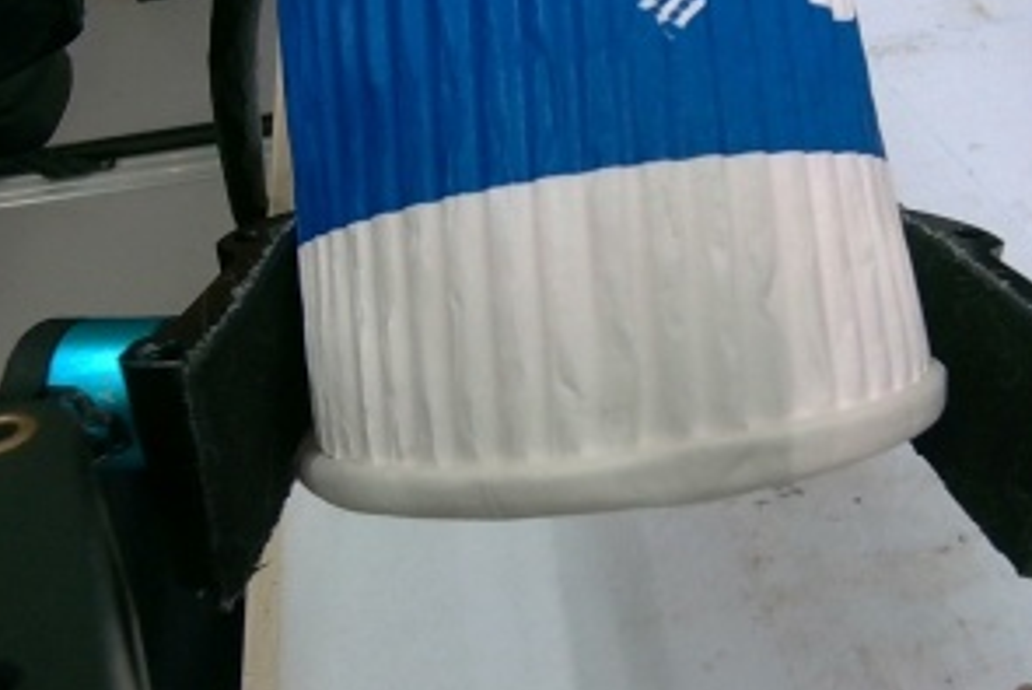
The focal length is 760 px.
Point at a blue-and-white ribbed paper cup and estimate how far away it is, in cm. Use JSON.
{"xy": [617, 327], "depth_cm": 7.1}
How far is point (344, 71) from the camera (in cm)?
7.8
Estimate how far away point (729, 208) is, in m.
0.073
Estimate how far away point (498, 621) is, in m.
0.223
